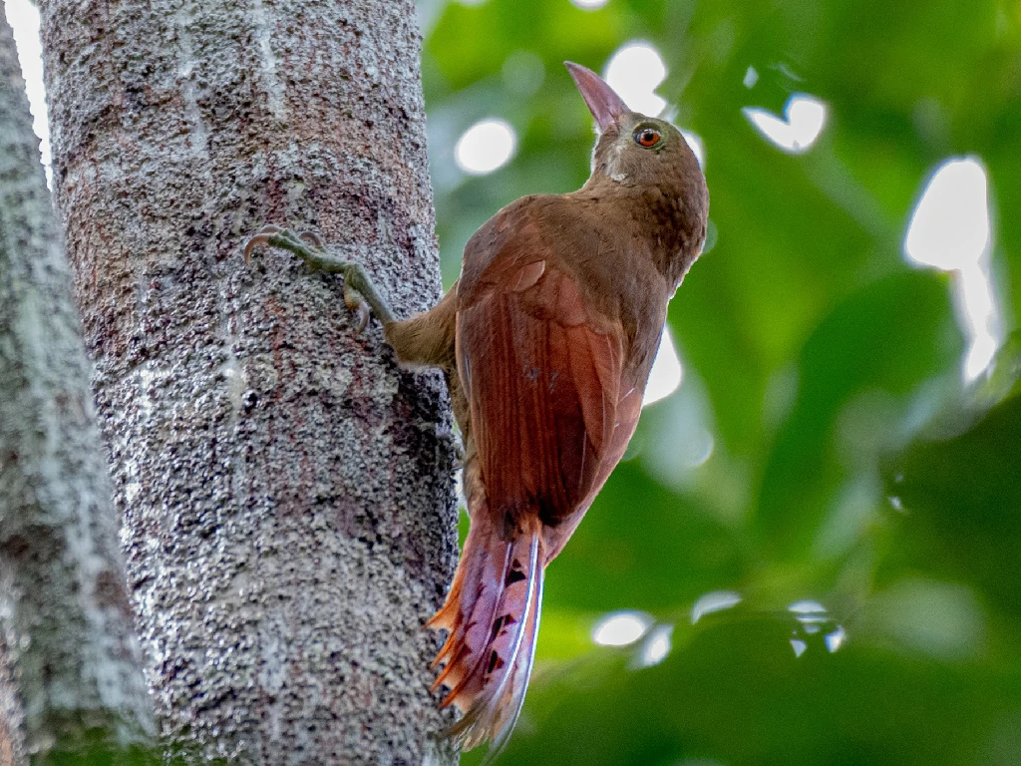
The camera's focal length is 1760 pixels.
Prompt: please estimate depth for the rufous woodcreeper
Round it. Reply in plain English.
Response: The distance between the camera and the rufous woodcreeper comes out to 23 inches.

